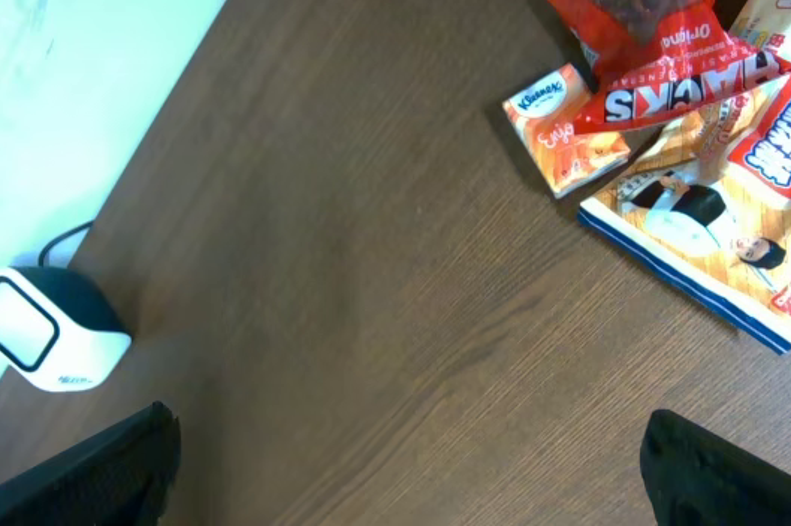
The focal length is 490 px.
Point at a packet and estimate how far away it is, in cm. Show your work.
Location: (573, 157)
Edges: (536, 81), (595, 177)
Size in pixels = sqrt((595 - 536)^2 + (177 - 81)^2) = 113 px
True size ≈ 7.5 cm
Distance from the camera = focal length * true size / size in pixels = 490 * 7.5 / 113 = 32.5 cm
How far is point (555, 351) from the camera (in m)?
0.338
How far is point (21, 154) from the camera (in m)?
0.450
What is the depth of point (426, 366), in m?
0.376
